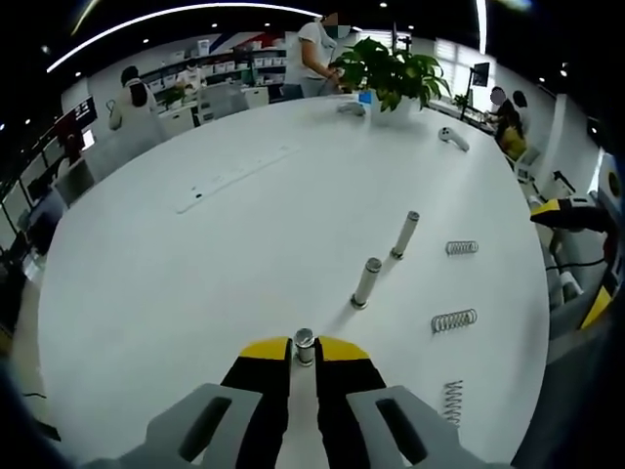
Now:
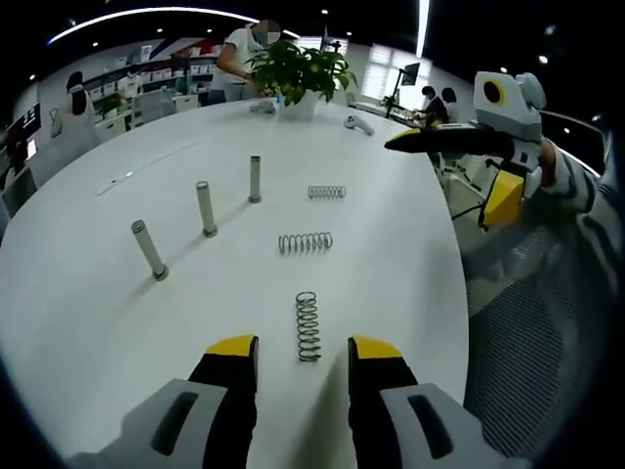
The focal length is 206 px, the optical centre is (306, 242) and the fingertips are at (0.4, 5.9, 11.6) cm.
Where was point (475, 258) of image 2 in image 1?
[560, 320]
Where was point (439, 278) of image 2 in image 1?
[535, 347]
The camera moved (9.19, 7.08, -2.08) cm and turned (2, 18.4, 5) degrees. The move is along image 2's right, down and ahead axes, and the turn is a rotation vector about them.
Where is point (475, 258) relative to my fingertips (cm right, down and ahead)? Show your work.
In image 1: (560, 320)
Lens distortion: too large to triangulate
Depth ~ 22.4 cm
Right of the camera ~ 24.3 cm
Down from the camera ~ 2.3 cm
Offset = (right, down, depth) - fingertips = (24.3, 2.3, 22.4) - (0.4, 5.9, 11.6) = (23.9, -3.6, 10.8) cm
Between the fingers? no
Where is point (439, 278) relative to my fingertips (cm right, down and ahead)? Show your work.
In image 1: (535, 347)
Lens distortion: too large to triangulate
Depth ~ 20.0 cm
Right of the camera ~ 15.4 cm
Down from the camera ~ 4.2 cm
Offset = (right, down, depth) - fingertips = (15.4, 4.2, 20.0) - (0.4, 5.9, 11.6) = (15.0, -1.7, 8.4) cm
Between the fingers? no
